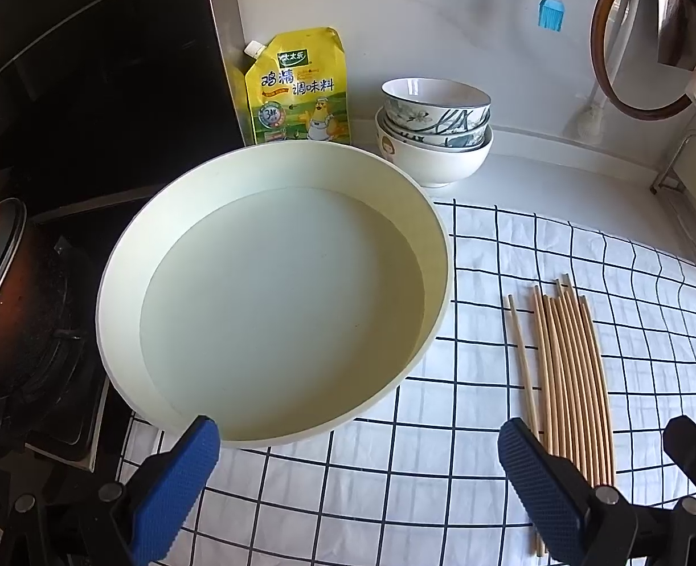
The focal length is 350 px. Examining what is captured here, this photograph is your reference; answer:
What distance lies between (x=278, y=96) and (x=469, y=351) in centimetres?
36.8

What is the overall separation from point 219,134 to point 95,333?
0.27m

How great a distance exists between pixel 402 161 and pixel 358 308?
7.01 inches

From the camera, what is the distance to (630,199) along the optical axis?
0.42 meters

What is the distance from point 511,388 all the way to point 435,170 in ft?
0.77

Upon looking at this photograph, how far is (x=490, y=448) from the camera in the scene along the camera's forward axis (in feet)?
0.78

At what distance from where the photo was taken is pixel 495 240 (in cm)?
34.8

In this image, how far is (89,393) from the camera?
0.27m

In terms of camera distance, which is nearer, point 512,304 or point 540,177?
point 512,304

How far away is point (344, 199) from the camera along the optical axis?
359 mm

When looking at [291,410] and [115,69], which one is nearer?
[291,410]

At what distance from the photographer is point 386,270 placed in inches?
12.11

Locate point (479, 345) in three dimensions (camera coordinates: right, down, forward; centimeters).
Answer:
(11.6, 5.3, 28.9)

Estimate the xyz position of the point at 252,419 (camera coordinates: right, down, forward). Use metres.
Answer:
(-0.071, 0.098, 0.234)

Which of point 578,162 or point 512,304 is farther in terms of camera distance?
point 578,162

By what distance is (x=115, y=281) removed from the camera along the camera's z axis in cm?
26.0

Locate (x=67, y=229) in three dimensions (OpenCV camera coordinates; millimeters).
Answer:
(-447, -100, 420)

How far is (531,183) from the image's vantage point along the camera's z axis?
1.394ft

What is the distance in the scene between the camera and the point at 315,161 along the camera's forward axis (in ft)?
1.13

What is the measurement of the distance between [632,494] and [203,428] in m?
0.35

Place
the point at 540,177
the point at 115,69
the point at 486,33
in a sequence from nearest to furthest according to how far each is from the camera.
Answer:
the point at 115,69 < the point at 486,33 < the point at 540,177

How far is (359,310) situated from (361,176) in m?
0.14

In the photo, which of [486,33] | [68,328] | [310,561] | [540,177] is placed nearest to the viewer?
[310,561]
